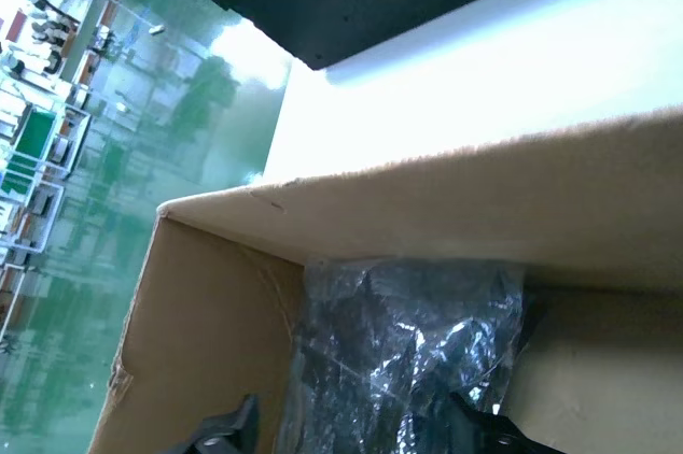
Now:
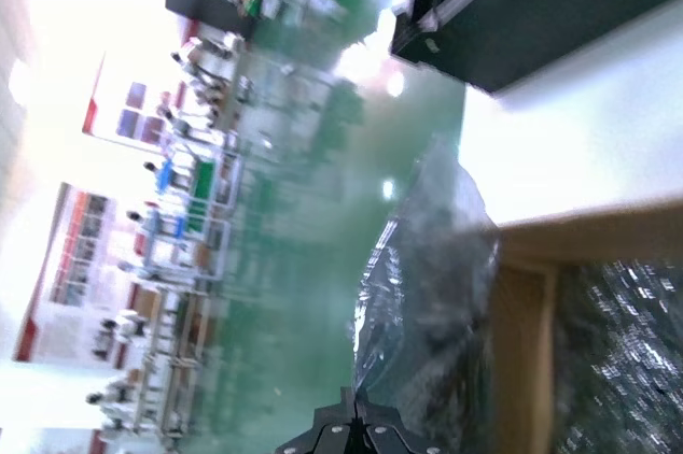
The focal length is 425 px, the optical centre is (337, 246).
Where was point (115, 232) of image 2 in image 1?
out of view
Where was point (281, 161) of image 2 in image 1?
[136, 129]
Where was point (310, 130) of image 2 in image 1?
[174, 101]
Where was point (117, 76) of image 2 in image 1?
out of view
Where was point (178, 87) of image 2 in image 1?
[15, 16]
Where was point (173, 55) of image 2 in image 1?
out of view
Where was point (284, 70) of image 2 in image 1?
[152, 30]
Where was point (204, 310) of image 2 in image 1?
[16, 286]
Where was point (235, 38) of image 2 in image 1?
out of view
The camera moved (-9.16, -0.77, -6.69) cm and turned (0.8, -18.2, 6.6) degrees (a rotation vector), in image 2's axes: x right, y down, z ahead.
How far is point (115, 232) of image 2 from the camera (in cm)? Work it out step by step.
Match in image 1: out of view, so can't triangulate
Depth ≈ 688.8 cm
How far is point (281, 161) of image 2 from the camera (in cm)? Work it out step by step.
Match in image 1: (136, 129)
Lens distortion: small
With the camera's turn undone = (136, 129) rotated by (-0.8, 18.2, -6.6) degrees = (274, 160)
Disparity in x = 274 - 281 = -7 px, too small to triangulate
Depth ≈ 469.9 cm
